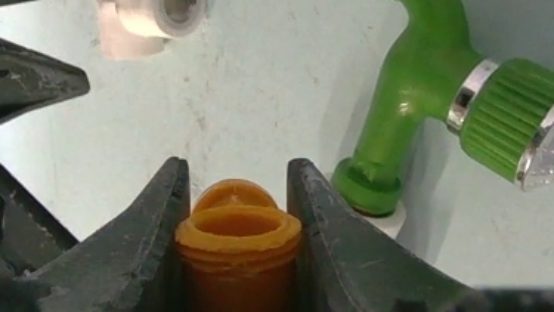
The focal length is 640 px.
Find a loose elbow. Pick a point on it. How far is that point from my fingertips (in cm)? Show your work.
Where the fingertips would meet: at (239, 169), depth ≈ 14.9 cm
Loose elbow: at (151, 8), depth ≈ 30.3 cm
Ahead = object depth - fingertip depth = 30.3 - 14.9 = 15.4 cm
Right of the fingertips ≈ -4.3 cm
Down from the fingertips ≈ -5.8 cm
Straight-line distance = √(ahead² + right² + down²) = √(15.4² + (-4.3)² + (-5.8)²) = 17.0 cm
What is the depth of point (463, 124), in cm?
20.6
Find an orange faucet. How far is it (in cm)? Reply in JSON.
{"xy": [238, 278], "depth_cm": 10.4}
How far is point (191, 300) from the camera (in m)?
0.108
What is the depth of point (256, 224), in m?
0.116
